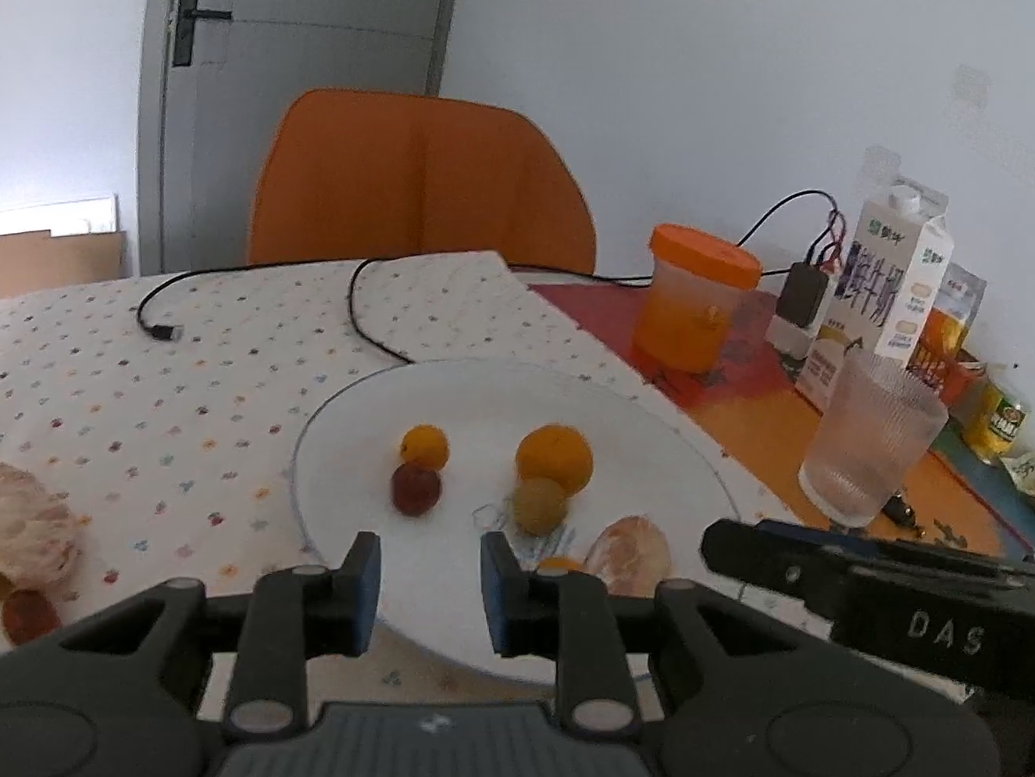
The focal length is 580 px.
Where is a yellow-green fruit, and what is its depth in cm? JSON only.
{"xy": [540, 508], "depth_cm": 26.3}
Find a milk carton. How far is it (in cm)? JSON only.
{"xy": [897, 261], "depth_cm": 36.2}
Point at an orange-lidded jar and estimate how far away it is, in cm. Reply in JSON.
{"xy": [701, 275], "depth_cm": 42.1}
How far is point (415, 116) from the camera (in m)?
0.724
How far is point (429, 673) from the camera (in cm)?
20.6
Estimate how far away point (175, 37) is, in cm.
119.6
